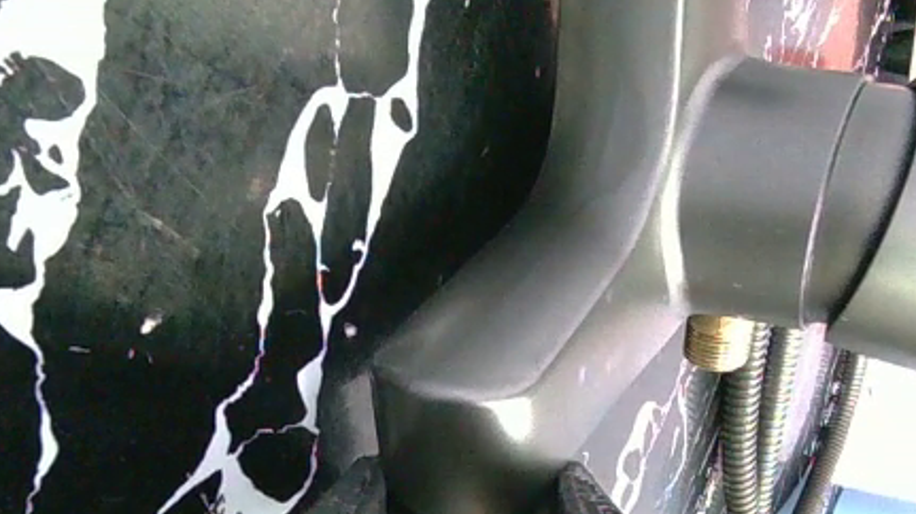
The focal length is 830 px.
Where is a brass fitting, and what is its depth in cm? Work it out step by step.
Location: (715, 340)
Edge pixels: (684, 341), (748, 347)
Size in the image = sqrt((748 - 684)^2 + (347 - 341)^2) = 64 px
True size ≈ 1.8 cm
Depth = focal length * true size / size in the image = 830 * 1.8 / 64 = 23.3 cm
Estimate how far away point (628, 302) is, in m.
0.14
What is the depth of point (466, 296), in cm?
13.0
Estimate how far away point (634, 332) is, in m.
0.15
